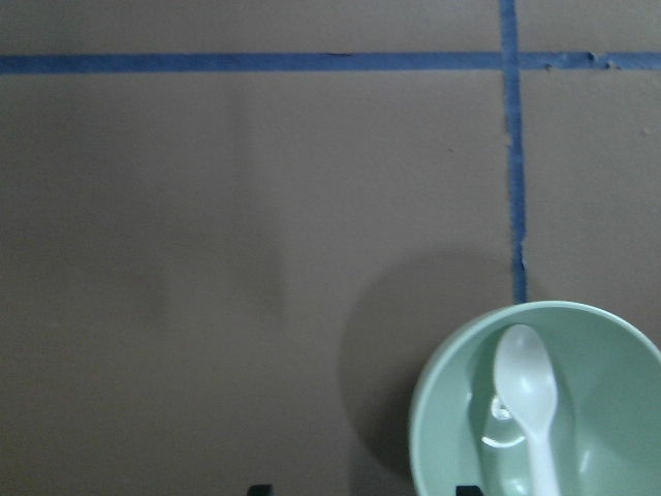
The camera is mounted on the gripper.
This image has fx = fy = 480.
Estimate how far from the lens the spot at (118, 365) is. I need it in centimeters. 27.0 cm
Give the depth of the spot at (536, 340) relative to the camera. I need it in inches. 10.8 in
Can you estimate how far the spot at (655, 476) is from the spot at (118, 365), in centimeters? 30.1 cm
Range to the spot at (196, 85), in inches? 10.7 in
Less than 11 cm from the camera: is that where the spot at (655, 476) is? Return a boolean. False
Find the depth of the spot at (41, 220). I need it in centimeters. 26.7 cm
